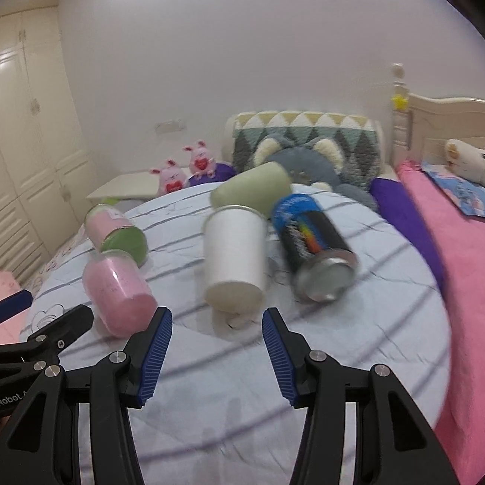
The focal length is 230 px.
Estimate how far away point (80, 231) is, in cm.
139.3
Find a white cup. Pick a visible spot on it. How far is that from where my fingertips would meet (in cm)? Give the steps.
Where the fingertips would meet: pixel (217, 318), depth ≈ 12.9 cm
White cup: pixel (235, 233), depth ≈ 21.1 cm
Ahead = object depth - fingertip depth = 21.1 - 12.9 = 8.2 cm
Right of the fingertips ≈ 1.7 cm
Down from the fingertips ≈ -5.7 cm
Straight-line distance = √(ahead² + right² + down²) = √(8.2² + 1.7² + (-5.7)²) = 10.1 cm
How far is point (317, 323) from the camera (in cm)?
18.4
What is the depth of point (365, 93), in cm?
68.5
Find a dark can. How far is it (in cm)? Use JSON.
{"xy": [322, 263], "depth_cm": 17.1}
